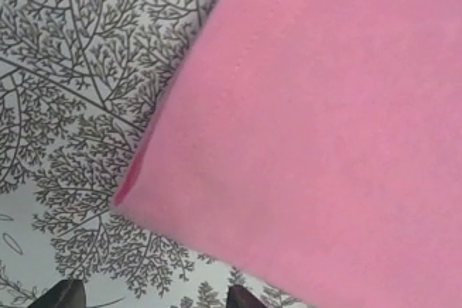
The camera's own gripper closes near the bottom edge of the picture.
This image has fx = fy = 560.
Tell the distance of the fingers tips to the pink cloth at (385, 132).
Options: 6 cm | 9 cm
9 cm
